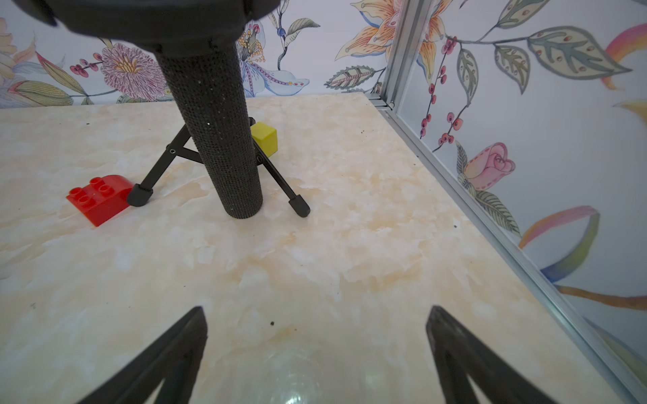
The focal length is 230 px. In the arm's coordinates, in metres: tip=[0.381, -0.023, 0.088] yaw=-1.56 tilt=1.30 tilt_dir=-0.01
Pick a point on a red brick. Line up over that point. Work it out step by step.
Red brick: at (97, 197)
Going straight down, the gripper lands at: (310, 370)
Gap right in the image ≈ -0.198 m
Gap up in the image ≈ 0.112 m
Image right, in the arm's axes = (cos(yaw), sin(yaw)) = (cos(-1.56), sin(-1.56)) = (0.011, -1.000)
Image up, in the arm's axes = (-sin(yaw), cos(yaw)) = (1.000, 0.011)
Move = gap right · image right + gap up · image up = -0.198 · (0.011, -1.000) + 0.112 · (1.000, 0.011) = (0.110, 0.199) m
Goal = tip + move = (0.381, -0.023) + (0.110, 0.199) = (0.491, 0.176) m
Length of the move = √(0.110² + 0.199²) = 0.227 m
Lined up before the move (within 0.02 m)? 0.227 ≥ 0.02, so no
